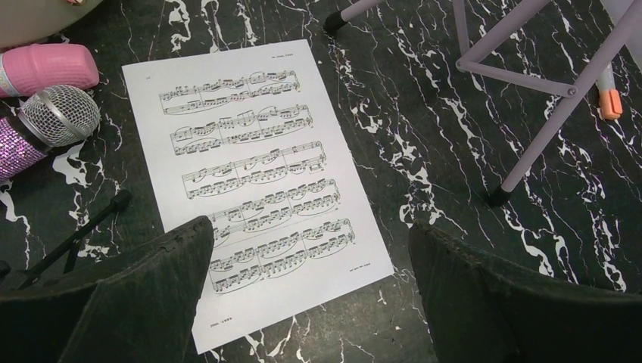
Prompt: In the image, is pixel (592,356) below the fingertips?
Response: yes

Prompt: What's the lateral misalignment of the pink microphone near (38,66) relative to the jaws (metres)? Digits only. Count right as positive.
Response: -0.236

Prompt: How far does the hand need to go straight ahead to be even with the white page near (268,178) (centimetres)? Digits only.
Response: 14.5

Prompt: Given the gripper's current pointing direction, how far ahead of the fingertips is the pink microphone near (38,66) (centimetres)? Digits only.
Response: 17.5

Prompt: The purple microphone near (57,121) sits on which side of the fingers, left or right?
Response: left

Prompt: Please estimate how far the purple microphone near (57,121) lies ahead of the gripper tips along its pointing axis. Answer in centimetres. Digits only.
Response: 13.0

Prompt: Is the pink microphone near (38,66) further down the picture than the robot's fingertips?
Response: no

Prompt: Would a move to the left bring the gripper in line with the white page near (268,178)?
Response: yes

